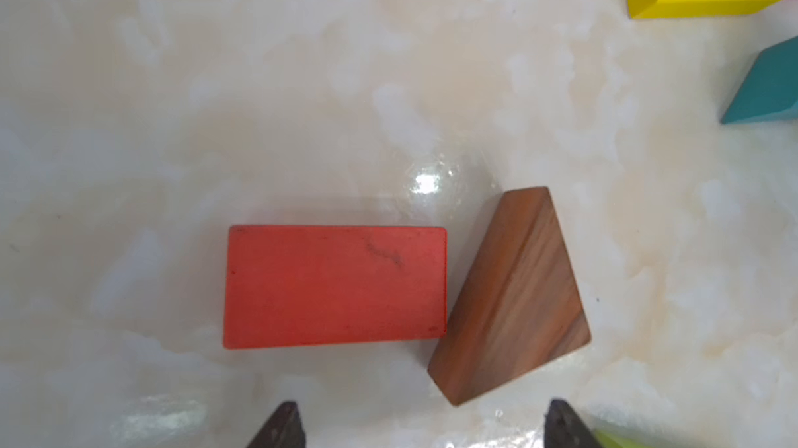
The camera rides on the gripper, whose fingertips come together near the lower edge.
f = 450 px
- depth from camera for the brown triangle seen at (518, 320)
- Seen from the camera, the brown triangle seen at (518, 320) lies at a depth of 0.118 m.
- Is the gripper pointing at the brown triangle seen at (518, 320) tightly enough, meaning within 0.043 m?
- yes
